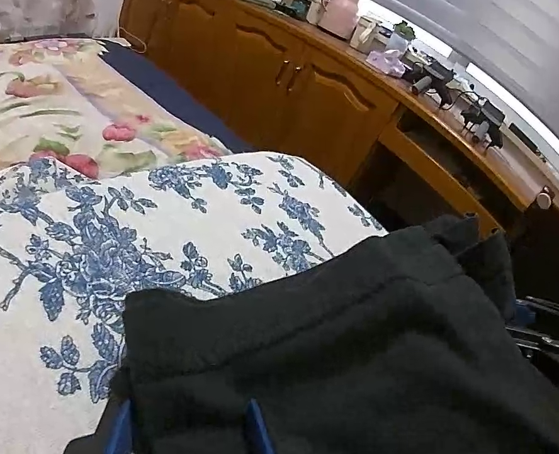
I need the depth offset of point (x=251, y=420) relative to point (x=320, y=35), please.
about -1216 mm
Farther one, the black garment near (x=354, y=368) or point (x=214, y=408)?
the black garment near (x=354, y=368)
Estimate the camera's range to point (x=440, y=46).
about 1420 mm
